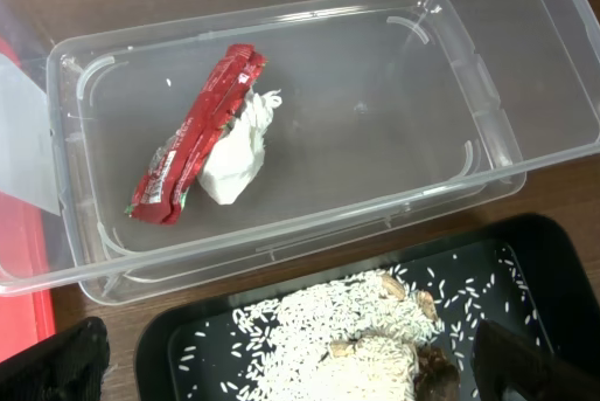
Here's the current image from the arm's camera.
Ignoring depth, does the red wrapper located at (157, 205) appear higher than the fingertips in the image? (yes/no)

Yes.

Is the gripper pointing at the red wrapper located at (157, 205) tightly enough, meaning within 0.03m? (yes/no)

No.

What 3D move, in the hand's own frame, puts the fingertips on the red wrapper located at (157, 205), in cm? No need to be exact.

Left by 7cm; down by 2cm; forward by 12cm.

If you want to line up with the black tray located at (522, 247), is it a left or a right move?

Right.

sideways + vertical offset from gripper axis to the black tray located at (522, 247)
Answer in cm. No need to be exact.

Right by 16cm; down by 7cm.

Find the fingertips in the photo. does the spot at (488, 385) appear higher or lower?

Lower.

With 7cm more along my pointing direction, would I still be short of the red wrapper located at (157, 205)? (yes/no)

Yes.

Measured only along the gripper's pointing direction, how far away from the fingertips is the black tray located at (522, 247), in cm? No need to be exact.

Approx. 15cm.

